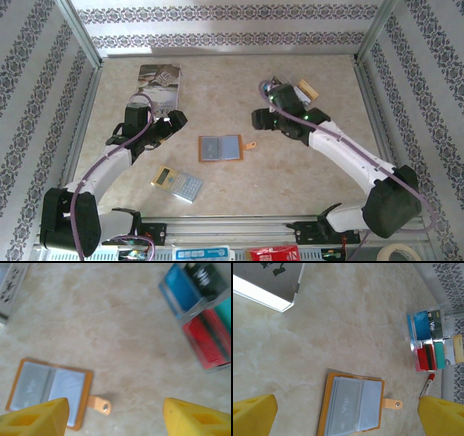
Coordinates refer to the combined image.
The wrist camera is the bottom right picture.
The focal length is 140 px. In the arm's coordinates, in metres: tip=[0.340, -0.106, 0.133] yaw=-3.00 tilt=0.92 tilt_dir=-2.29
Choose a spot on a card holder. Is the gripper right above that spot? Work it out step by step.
Card holder: pixel (352, 407)
Where the gripper would land: (280, 383)
Error right in the image ≈ 0.121 m
Error up in the image ≈ -0.051 m
Image right, in the arm's axes = (cos(yaw), sin(yaw)) = (cos(-3.00), sin(-3.00)) = (-0.990, -0.141)
Image up, in the arm's axes = (-sin(yaw), cos(yaw)) = (0.141, -0.990)
Move = error right · image right + error up · image up = 0.121 · (-0.990, -0.141) + (-0.051) · (0.141, -0.990) = (-0.127, 0.033) m
Goal = tip + move = (0.340, -0.106) + (-0.127, 0.033) = (0.213, -0.073) m
Length of the move = √((-0.127)² + 0.033²) = 0.131 m
Lined up (within 0.02 m)? 0.131 ≥ 0.02, so no
